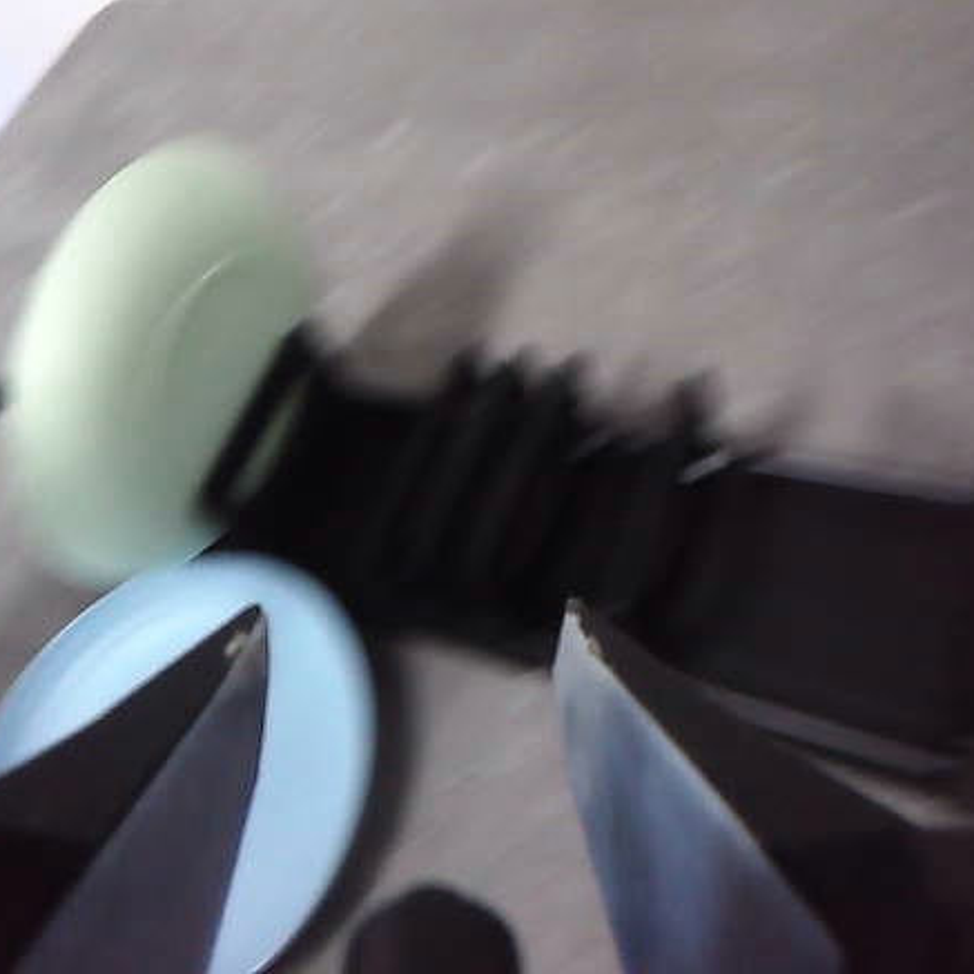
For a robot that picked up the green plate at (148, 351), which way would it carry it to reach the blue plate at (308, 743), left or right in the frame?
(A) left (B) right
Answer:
B
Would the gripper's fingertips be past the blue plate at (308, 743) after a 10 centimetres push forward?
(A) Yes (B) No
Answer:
B
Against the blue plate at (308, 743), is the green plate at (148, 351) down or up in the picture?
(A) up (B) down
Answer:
A
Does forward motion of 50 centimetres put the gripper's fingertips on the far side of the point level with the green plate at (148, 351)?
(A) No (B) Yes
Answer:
B
